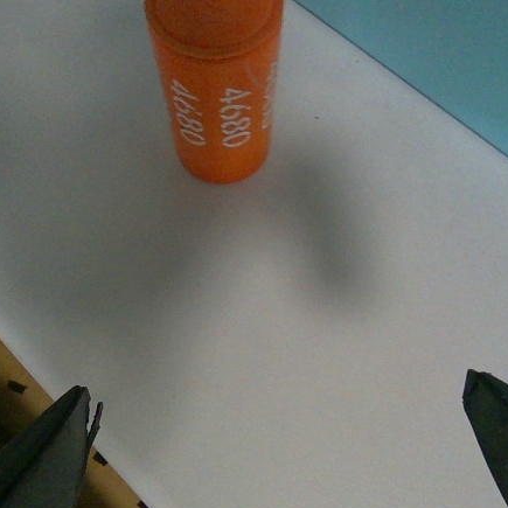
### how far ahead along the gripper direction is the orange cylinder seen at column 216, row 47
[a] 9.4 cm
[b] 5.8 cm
a

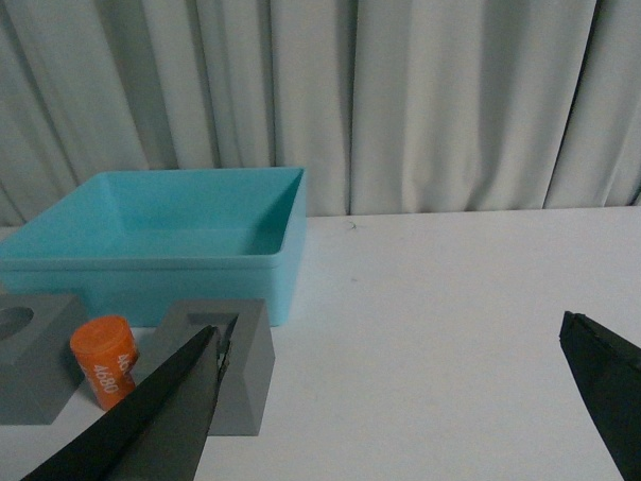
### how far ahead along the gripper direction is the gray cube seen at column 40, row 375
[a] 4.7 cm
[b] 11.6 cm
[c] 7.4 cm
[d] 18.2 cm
d

